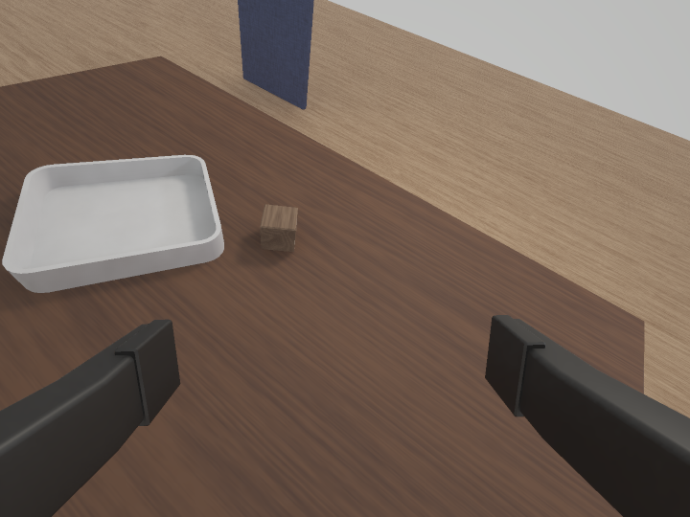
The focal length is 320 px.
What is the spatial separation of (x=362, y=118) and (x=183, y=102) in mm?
2037

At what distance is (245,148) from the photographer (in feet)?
1.70

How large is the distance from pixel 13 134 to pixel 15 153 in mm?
50

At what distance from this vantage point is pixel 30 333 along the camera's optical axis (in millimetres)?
283

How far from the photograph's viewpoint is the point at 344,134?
2.21 metres

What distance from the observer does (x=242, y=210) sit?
426 mm

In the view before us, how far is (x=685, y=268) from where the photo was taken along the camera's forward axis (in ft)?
6.10

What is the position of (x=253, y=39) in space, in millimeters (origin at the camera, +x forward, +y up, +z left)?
(2235, 1541, 644)

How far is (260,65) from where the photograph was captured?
2.33 meters

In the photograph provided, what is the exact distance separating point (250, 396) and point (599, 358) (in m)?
0.39

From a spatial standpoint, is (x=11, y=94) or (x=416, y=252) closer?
(x=416, y=252)

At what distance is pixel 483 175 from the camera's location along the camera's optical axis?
215.8cm

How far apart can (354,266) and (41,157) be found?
1.461 ft

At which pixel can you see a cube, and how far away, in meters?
[278,228], 0.361 meters

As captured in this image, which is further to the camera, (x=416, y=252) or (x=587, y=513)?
(x=416, y=252)

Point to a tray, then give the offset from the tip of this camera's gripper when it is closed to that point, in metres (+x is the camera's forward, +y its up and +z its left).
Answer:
[112, 221], offset (0.276, 0.072, 0.270)

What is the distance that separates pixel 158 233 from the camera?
374mm

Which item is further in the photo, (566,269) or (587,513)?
(566,269)

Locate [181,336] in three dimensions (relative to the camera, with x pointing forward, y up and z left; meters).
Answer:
(0.303, -0.075, 0.156)
